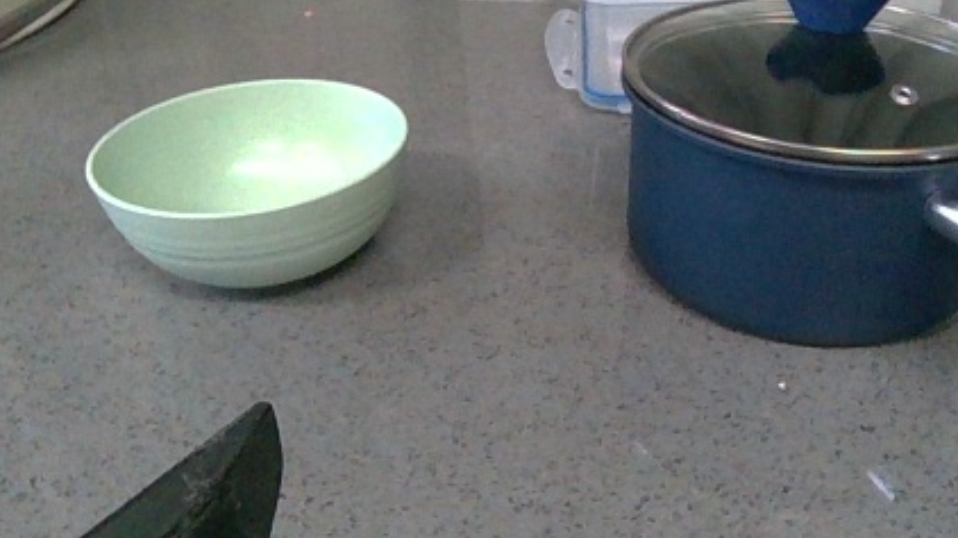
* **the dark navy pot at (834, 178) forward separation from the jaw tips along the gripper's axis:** 197 mm
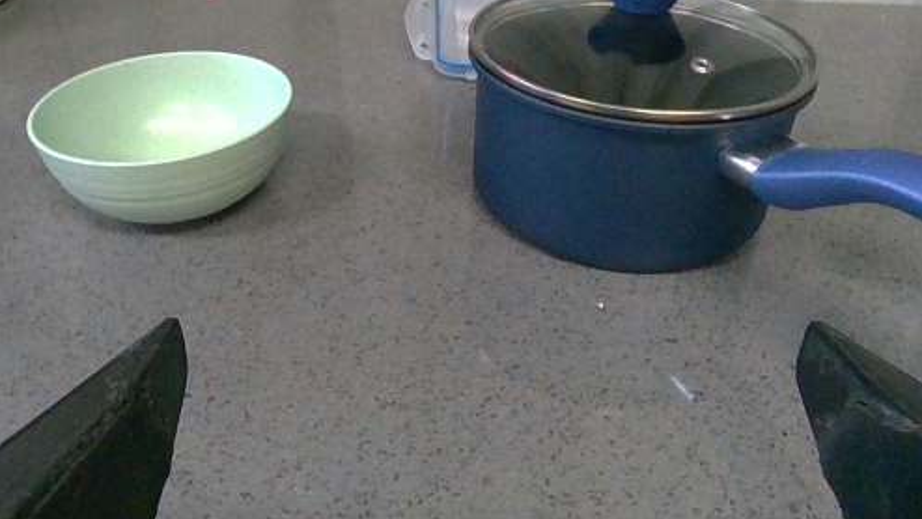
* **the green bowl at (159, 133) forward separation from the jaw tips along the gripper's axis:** 310 mm
